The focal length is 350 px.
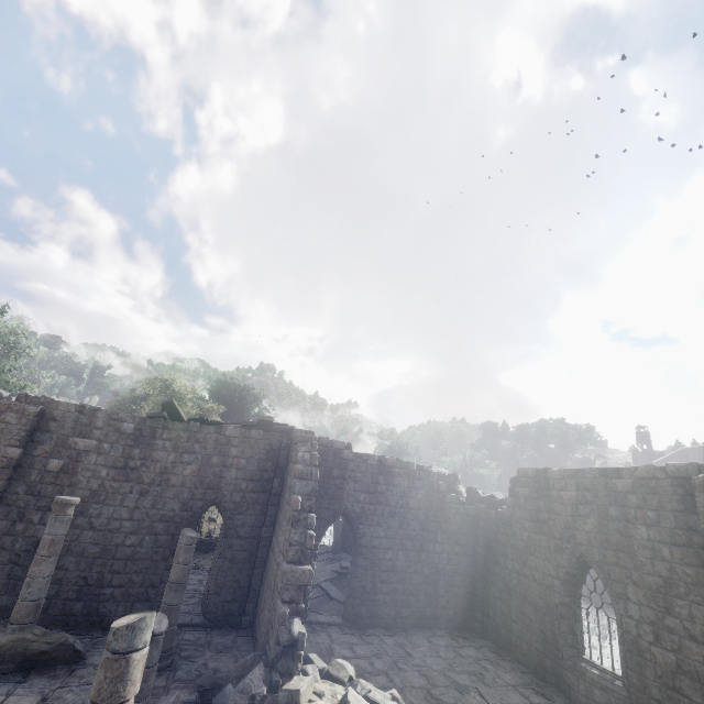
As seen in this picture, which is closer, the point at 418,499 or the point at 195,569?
the point at 418,499

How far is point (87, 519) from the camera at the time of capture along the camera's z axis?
12367 mm

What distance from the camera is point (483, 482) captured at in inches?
2625

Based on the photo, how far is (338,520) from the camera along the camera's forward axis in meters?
22.8

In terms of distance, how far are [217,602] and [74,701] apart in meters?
5.11

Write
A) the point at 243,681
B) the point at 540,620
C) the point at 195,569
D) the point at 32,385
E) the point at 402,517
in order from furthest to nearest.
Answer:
the point at 32,385 > the point at 195,569 > the point at 402,517 > the point at 540,620 > the point at 243,681

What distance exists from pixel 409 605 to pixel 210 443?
10662 mm

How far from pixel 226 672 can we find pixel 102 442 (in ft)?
28.6

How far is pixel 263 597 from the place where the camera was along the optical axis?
450 inches

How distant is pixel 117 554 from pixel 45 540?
11.1 ft

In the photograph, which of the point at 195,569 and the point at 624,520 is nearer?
the point at 624,520

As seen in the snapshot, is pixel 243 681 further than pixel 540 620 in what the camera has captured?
No

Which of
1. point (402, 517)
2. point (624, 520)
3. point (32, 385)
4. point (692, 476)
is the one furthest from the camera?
point (32, 385)

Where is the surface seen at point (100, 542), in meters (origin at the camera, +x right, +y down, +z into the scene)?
(-8.78, 6.67, 12.30)

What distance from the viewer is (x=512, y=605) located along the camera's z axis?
543 inches

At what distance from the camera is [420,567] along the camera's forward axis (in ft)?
50.1

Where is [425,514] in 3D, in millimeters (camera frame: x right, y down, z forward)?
(3312, 7346, 15938)

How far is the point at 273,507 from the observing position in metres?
13.9

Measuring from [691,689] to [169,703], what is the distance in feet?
39.2

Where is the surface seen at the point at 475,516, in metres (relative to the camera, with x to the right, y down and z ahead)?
(5.84, 7.76, 16.61)

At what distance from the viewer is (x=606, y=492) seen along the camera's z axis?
37.0ft

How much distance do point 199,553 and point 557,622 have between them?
719 inches

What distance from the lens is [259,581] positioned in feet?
42.7
